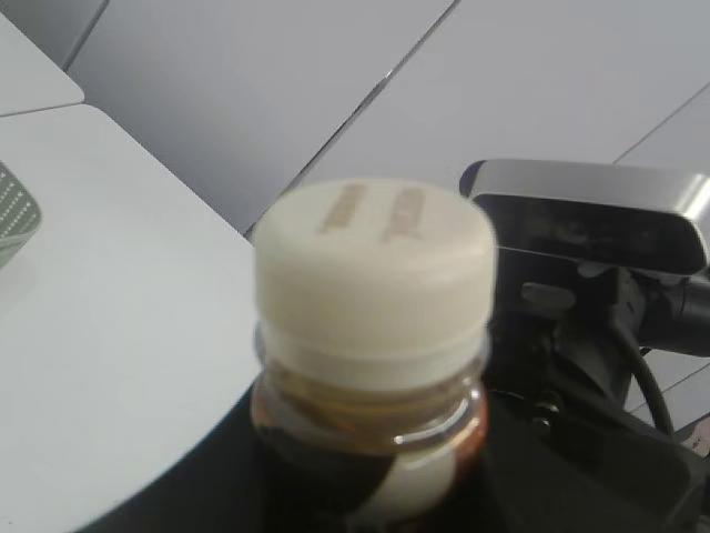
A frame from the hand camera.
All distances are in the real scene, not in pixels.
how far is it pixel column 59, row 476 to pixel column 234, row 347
0.252 meters
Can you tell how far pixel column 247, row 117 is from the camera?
0.893 meters
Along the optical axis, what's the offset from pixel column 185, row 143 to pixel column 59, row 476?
-0.523 meters
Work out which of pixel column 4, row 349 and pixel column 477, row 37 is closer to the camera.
Pixel column 4, row 349
